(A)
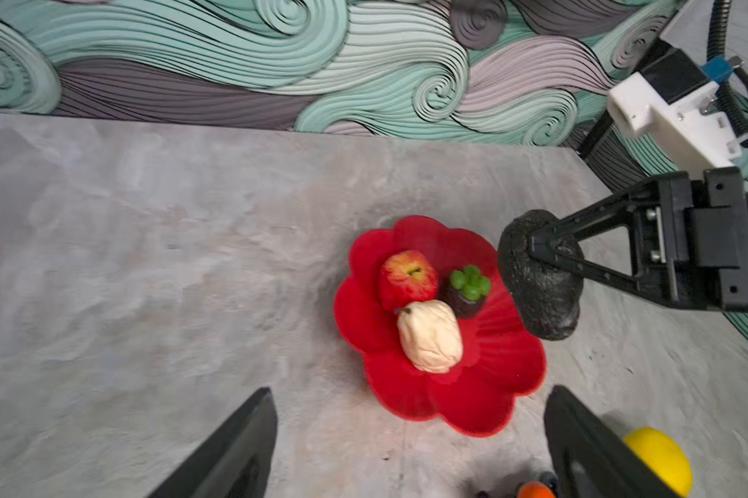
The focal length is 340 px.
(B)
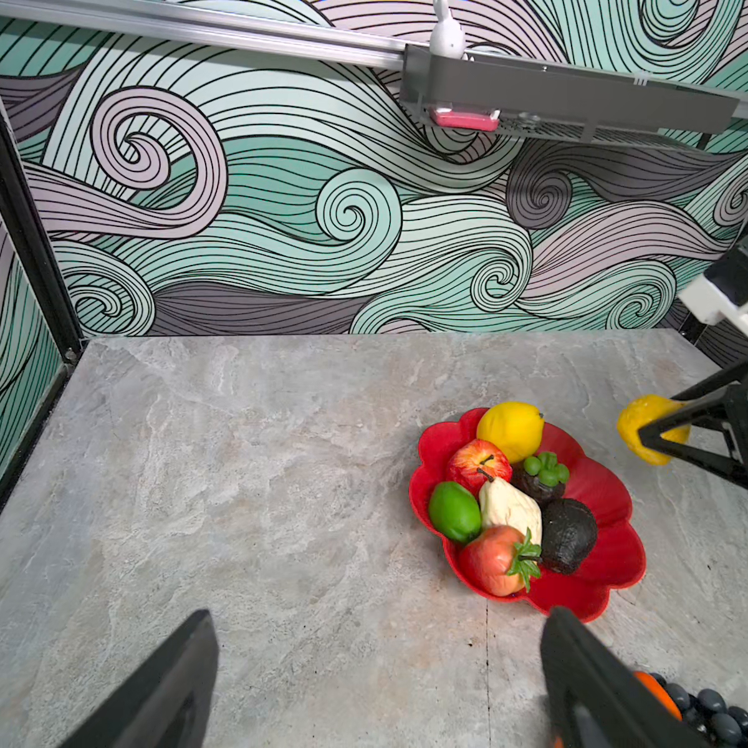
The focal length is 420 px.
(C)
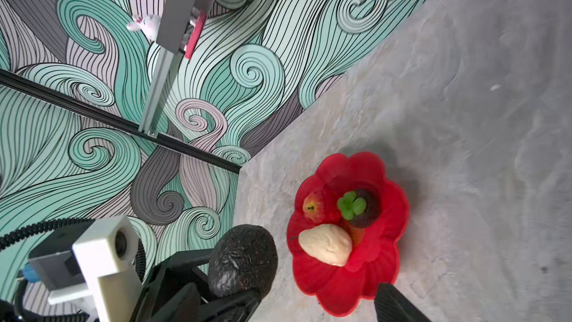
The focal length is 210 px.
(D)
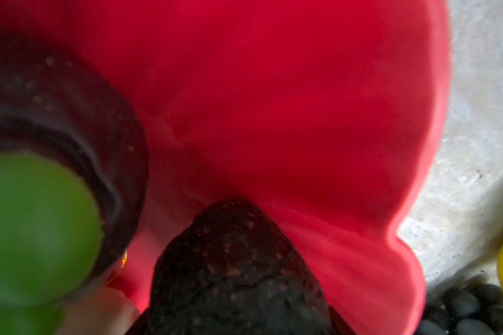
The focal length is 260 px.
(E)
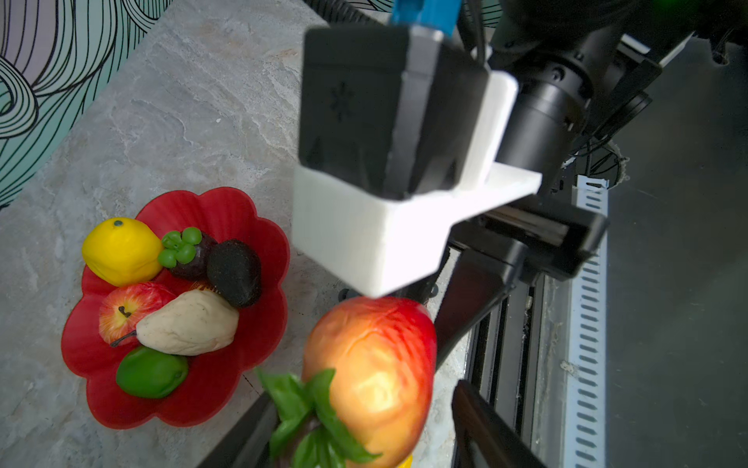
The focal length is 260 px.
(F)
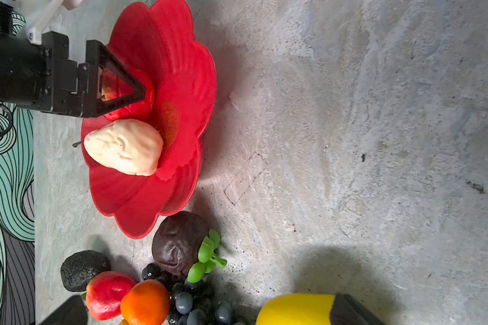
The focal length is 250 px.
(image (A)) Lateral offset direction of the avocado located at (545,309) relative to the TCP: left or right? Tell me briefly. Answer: The avocado located at (545,309)? right.
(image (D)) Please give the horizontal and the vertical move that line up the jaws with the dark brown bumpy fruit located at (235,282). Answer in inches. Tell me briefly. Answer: You'd go 0.0 in to the left and 1.4 in up.
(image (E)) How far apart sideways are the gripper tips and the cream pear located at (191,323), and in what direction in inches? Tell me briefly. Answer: Best guess: 7.0 in to the left.
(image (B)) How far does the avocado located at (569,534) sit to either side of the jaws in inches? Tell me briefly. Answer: 7.8 in to the right to line up with the avocado located at (569,534).
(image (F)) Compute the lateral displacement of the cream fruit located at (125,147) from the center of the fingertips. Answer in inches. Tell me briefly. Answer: Looks like 3.5 in to the left.
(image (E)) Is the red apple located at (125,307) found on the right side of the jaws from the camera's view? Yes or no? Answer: No
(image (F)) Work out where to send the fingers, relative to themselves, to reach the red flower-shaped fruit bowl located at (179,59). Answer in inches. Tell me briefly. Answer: It's 1.2 in to the left, 2.2 in up and 10.3 in forward.
